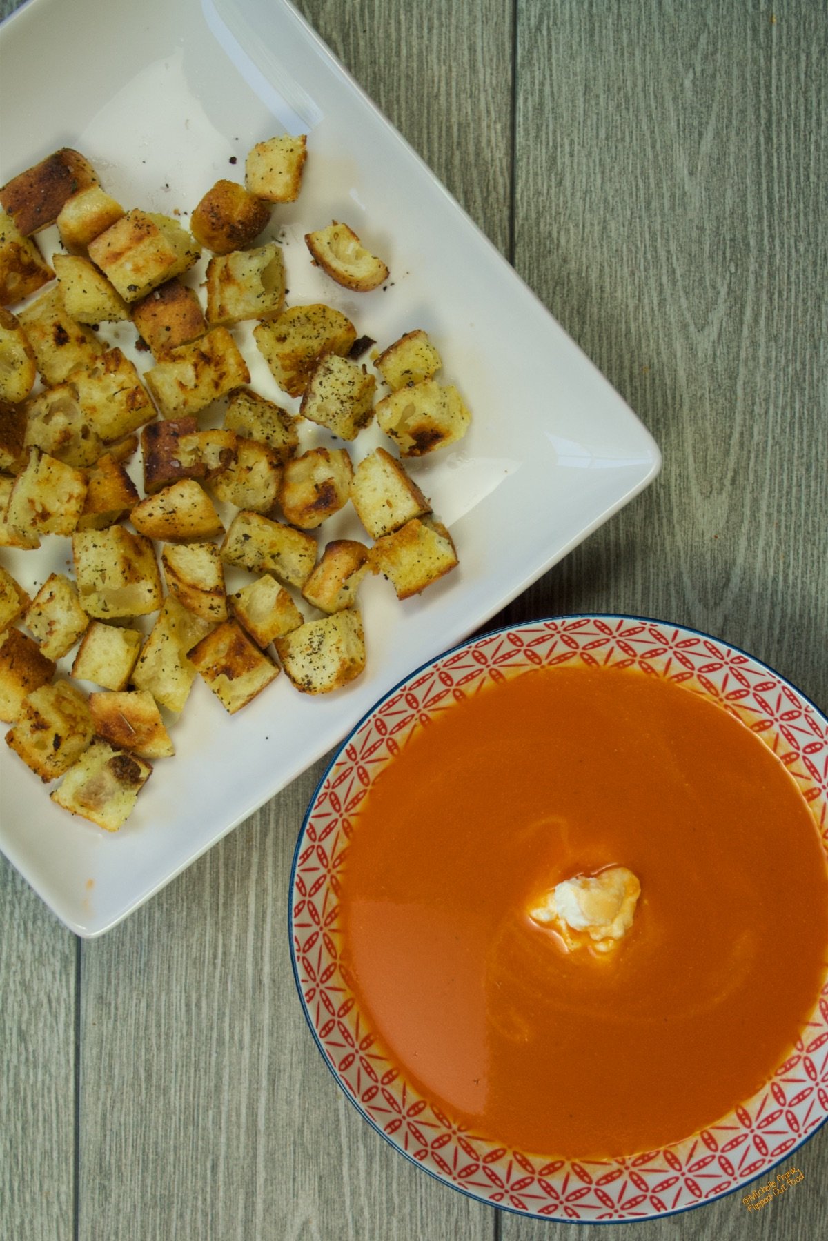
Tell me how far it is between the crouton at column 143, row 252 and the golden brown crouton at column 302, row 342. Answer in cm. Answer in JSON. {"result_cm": 4.9}
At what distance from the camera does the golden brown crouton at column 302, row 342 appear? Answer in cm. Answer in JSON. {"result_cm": 34.8}
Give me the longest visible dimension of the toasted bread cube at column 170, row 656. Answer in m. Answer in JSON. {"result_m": 0.028}
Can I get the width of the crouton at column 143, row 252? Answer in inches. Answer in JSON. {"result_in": 0.9}
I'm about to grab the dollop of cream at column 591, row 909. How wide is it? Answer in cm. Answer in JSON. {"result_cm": 2.8}
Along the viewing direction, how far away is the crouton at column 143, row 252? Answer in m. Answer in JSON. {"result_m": 0.349}
